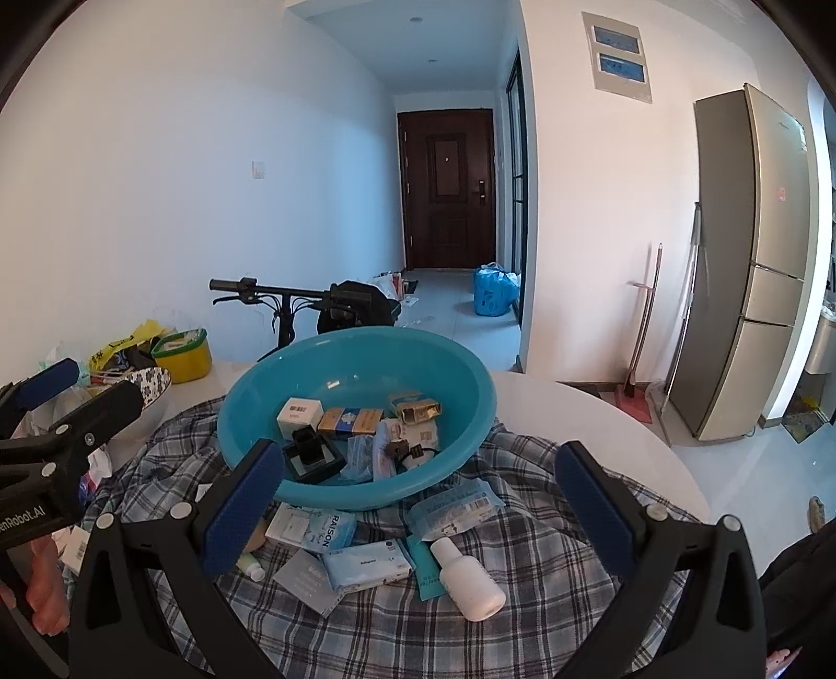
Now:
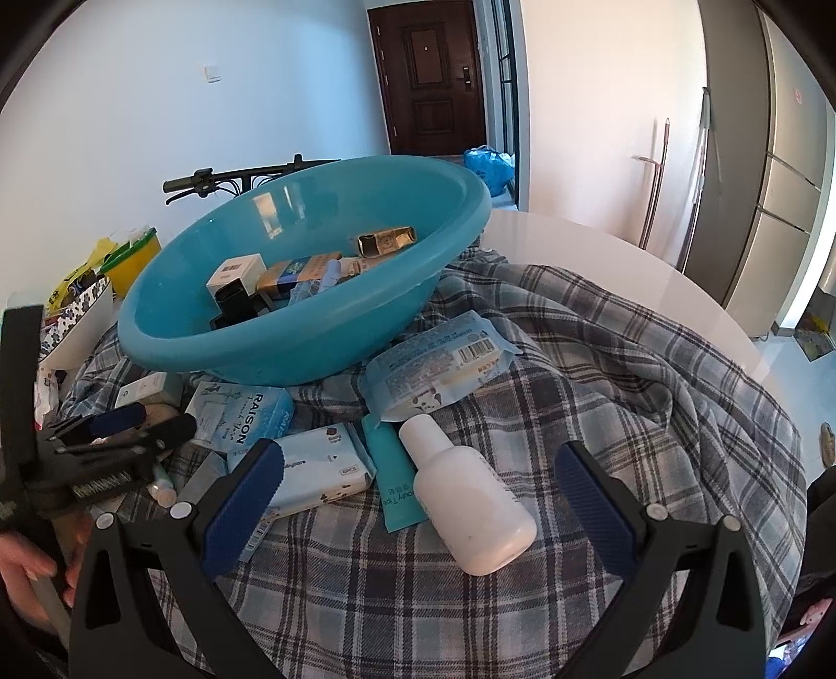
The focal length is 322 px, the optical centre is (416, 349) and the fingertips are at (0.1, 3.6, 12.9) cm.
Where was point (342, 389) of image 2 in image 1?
[392, 518]
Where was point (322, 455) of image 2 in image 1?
[384, 557]
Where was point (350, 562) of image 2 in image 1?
[397, 616]
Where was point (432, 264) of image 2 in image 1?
[458, 462]
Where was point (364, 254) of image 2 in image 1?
[405, 420]
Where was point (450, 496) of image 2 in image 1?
[459, 581]
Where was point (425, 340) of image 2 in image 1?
[448, 495]
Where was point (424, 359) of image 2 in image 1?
[449, 508]
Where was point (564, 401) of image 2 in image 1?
[528, 532]
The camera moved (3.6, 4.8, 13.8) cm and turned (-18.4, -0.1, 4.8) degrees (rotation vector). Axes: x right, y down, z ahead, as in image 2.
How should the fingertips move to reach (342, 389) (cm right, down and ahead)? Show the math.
Match in image 1: (392, 518)
Lens distortion: significant, but it mostly cancels in the depth
With the camera's turn undone = (392, 518) rotated by (18.4, 0.1, -4.8) degrees = (404, 403)
Shift in x = 404 - 342 = 62 px
Pixels from centre = 404 - 416 = -12 px
Depth = (focal length * move right - pixels from centre * move ahead) / shift = (322 * 3.6 - (-12) * 13.8) / 62 = (1159.2 - (-165.6)) / 62 = 1324.8 / 62 = 21.4 cm
Right of the camera ~ -5.1 cm
Down from the camera ~ 2.8 cm
Offset = (right, down, depth) - fingertips = (-5.1, 2.8, 21.4) - (0.1, 3.6, 12.9) = (-5.2, -0.8, 8.5) cm
If I closed now, would that point be between the fingertips? no
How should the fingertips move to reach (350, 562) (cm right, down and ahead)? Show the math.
Match in image 1: (397, 616)
Lens distortion: too large to triangulate
Depth ~ 14.3 cm
Right of the camera ~ -3.6 cm
Down from the camera ~ 11.4 cm
Offset = (right, down, depth) - fingertips = (-3.6, 11.4, 14.3) - (0.1, 3.6, 12.9) = (-3.7, 7.8, 1.4) cm
If I closed now, would that point be between the fingertips? no
